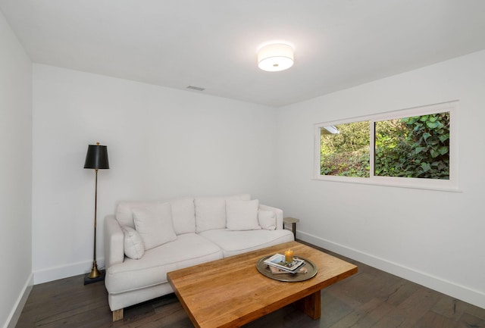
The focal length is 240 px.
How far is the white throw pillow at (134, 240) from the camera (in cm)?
227.3
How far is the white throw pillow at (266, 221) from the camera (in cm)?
328.9
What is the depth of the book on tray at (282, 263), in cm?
207.8
